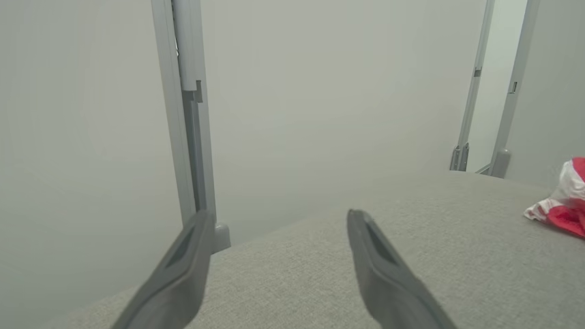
Which of the spot at <22, 41> or the spot at <177, 74> is the shorter distance from the camera? -> spot at <22, 41>
Which one is deeper in the image, the spot at <513, 167> or the spot at <557, 262>? -> spot at <513, 167>
Find the real distance, not the image one, between the spot at <110, 118> and the spot at <22, 41>. (in inches) Leave out the unit. -> 5.0
Depth estimate for the spot at <204, 31>, please. (in inches) Leave out the unit. -> 20.9
